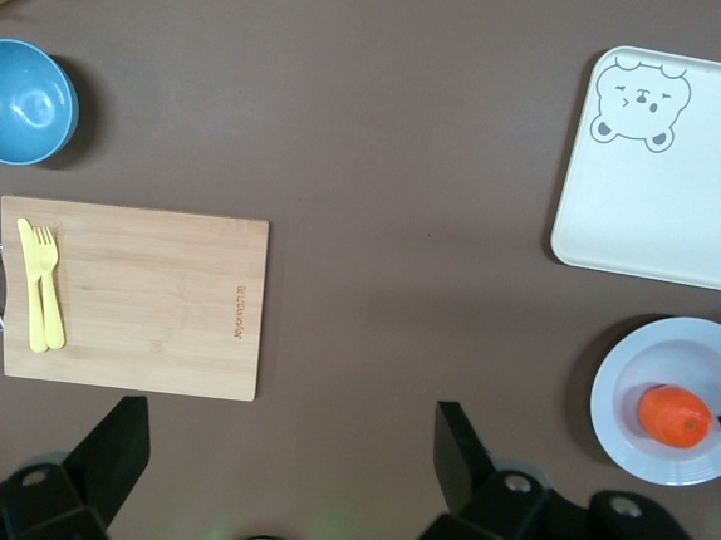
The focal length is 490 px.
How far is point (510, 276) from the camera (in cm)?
62.1
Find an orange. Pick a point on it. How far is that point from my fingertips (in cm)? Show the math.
Where the fingertips would meet: at (292, 428), depth ≈ 16.4 cm
Orange: at (675, 415), depth ≈ 59.5 cm
Forward = object depth - fingertip depth = 59.5 - 16.4 = 43.1 cm
Right of the fingertips ≈ 44.5 cm
Down from the fingertips ≈ 14.9 cm
Total distance = √(forward² + right² + down²) = √(43.1² + 44.5² + 14.9²) = 63.7 cm
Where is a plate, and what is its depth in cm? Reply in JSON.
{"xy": [672, 351], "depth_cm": 62.2}
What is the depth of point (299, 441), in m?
0.66
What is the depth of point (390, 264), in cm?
61.8
